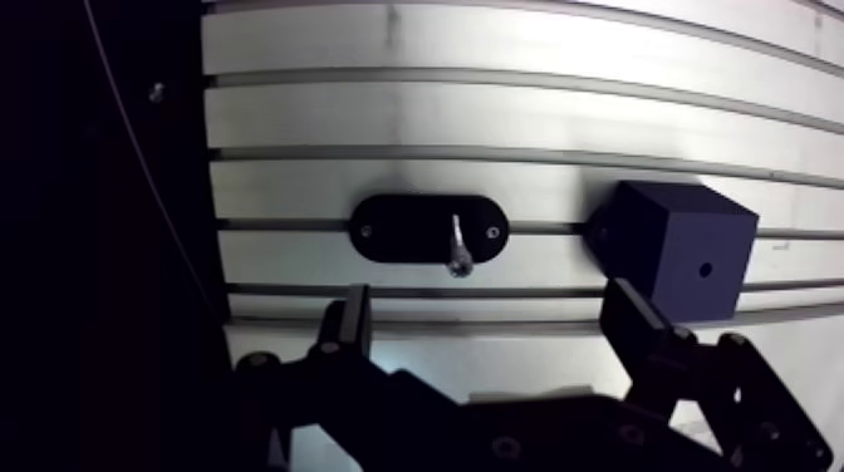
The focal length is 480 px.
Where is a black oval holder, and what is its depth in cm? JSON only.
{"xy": [421, 229], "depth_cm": 30.5}
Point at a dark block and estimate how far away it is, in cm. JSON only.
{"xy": [672, 245], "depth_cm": 25.0}
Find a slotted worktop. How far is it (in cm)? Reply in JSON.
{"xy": [503, 112], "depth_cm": 29.3}
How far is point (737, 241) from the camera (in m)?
0.249
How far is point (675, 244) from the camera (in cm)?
25.0
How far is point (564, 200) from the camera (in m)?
0.315
